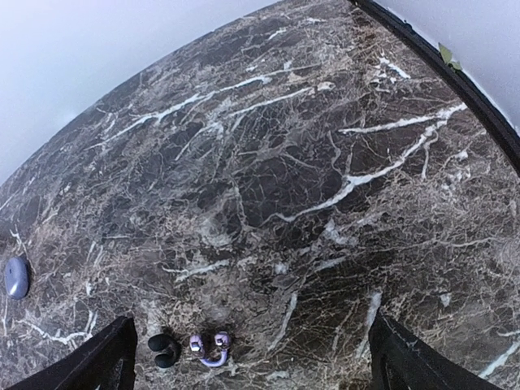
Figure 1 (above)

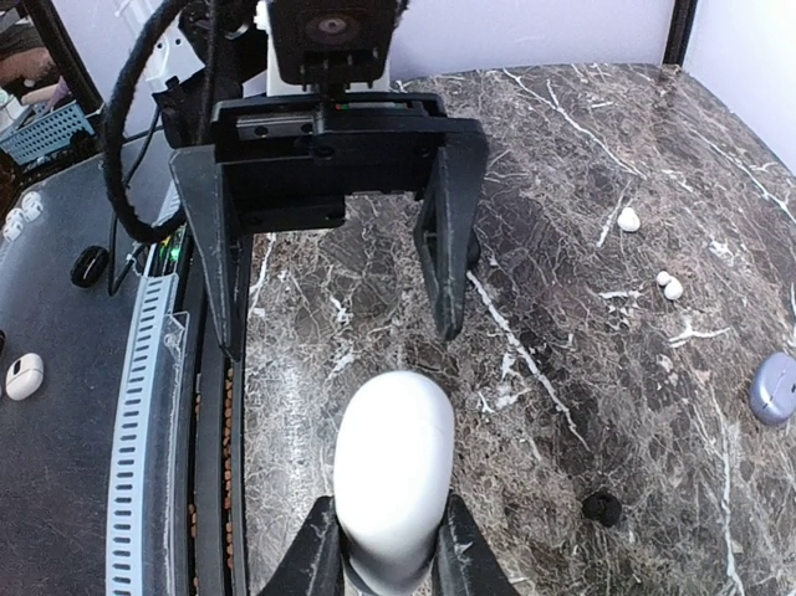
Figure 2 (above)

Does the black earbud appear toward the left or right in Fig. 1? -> Left
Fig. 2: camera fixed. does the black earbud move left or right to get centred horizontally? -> Left
